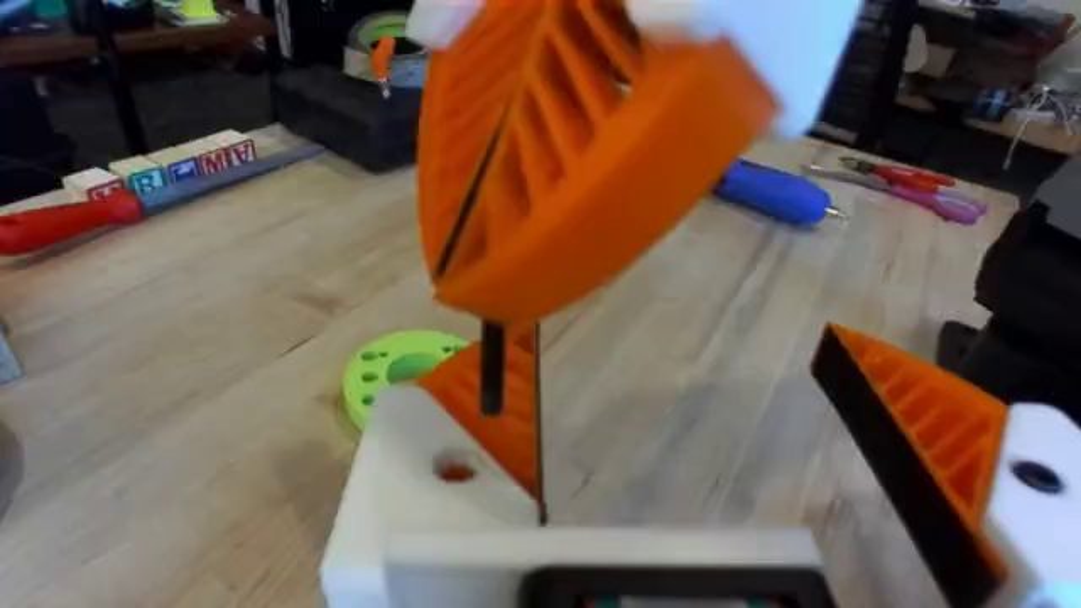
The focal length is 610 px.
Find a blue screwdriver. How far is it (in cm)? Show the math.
Location: (782, 195)
Edges: (775, 217), (789, 175)
Size in the image = √((789 - 775)² + (217 - 175)²) = 44 px
True size ≈ 4.4 cm
Depth = focal length × true size / size in the image = 610 × 4.4 / 44 = 61.0 cm
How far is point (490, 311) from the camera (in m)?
0.108
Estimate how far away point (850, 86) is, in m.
1.641
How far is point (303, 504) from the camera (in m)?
0.322
